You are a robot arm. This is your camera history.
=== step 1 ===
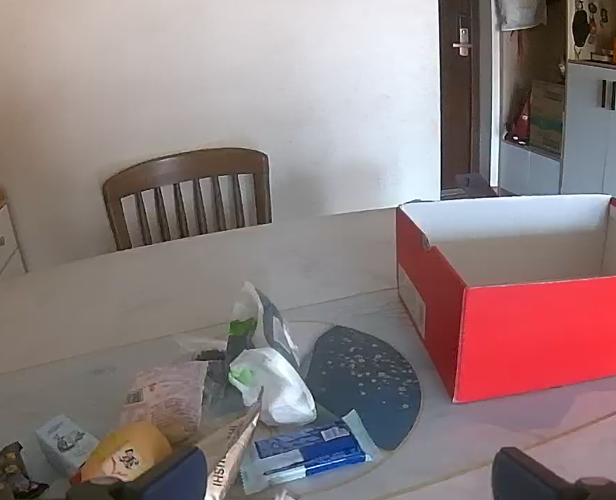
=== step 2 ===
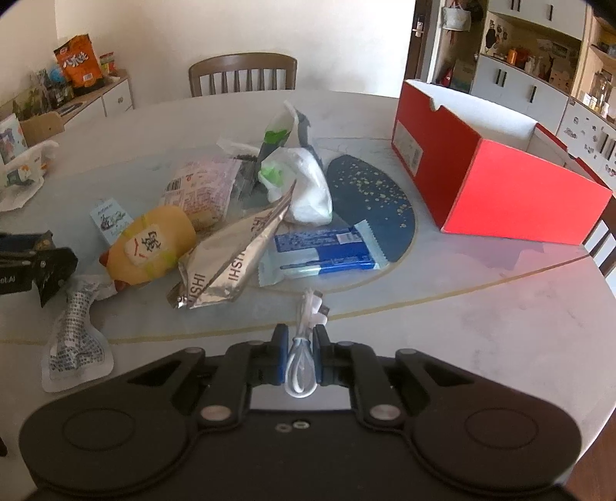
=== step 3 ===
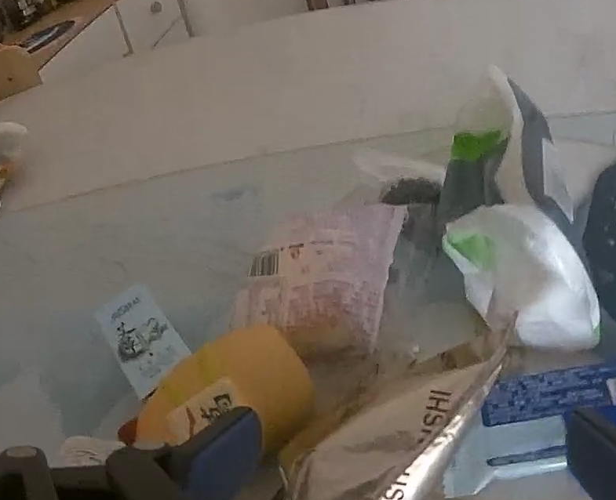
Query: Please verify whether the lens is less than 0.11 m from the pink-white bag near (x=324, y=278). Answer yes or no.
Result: No
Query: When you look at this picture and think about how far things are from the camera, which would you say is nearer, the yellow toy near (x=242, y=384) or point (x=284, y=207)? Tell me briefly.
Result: Looks like the yellow toy near (x=242, y=384).
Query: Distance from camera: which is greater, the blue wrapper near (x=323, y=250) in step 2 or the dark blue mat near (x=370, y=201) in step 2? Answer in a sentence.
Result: My answer is the dark blue mat.
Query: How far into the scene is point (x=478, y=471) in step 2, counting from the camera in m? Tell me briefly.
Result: About 0.03 m from the camera.
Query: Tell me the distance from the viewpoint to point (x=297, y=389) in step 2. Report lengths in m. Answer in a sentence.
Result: It's roughly 0.12 m from the lens.
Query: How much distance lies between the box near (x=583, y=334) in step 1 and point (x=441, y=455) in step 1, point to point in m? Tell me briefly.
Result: Around 0.16 m, point to point.
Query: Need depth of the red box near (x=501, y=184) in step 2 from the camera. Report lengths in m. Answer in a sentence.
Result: It's 0.21 m away.
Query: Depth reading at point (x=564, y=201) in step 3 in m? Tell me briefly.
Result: Looks like 0.20 m.
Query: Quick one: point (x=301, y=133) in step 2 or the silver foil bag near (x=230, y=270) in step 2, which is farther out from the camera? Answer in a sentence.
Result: Point (x=301, y=133) in step 2 is further away.
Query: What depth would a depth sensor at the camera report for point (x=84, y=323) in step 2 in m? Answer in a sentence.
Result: Point (x=84, y=323) in step 2 sits about 0.16 m away.
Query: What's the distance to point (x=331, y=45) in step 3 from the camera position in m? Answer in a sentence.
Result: The camera is 0.54 m from point (x=331, y=45) in step 3.
